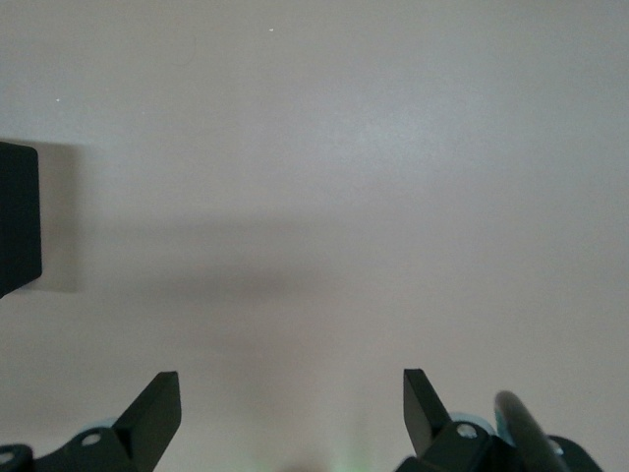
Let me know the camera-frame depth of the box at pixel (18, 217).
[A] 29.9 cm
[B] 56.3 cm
B
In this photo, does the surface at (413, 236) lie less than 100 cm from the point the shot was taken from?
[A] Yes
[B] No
A
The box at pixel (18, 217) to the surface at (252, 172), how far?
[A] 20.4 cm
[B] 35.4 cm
B
